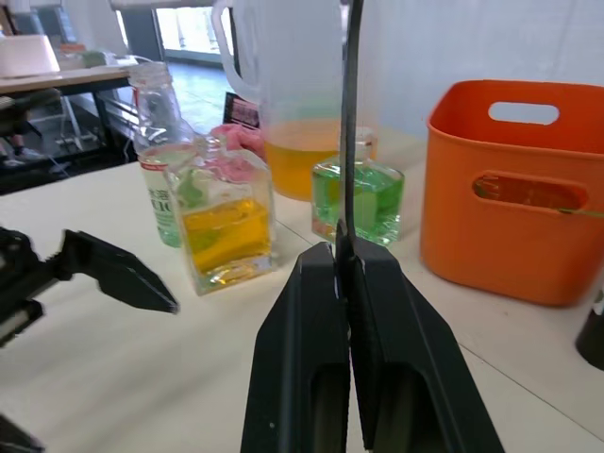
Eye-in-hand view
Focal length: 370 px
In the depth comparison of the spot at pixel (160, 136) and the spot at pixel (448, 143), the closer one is the spot at pixel (448, 143).
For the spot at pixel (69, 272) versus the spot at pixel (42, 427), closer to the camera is the spot at pixel (69, 272).
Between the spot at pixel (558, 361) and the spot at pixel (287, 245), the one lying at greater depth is the spot at pixel (287, 245).
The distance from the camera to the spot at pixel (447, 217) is thirty-three centimetres.
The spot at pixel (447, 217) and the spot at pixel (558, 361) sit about fourteen centimetres from each other.
